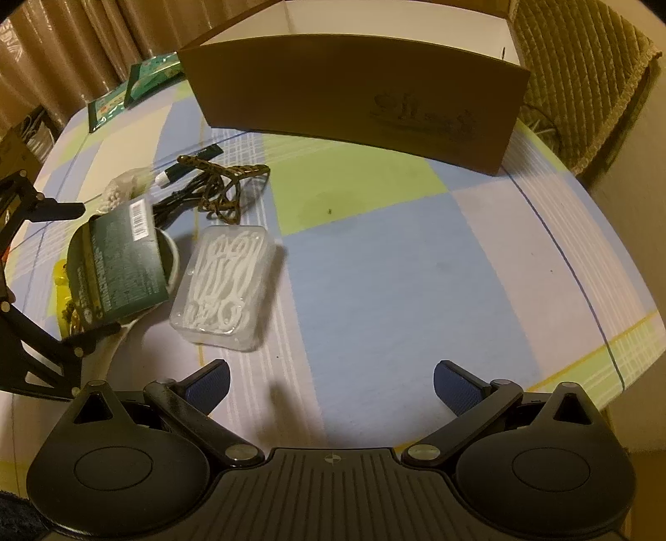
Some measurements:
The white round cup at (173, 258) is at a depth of 8 in.
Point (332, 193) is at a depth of 10 in.
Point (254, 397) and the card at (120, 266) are 5 in apart.
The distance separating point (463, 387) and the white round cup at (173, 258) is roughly 8 in.
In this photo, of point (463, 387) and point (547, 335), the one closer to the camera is point (463, 387).
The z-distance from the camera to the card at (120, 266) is 8 in.
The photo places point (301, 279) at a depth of 9 in.
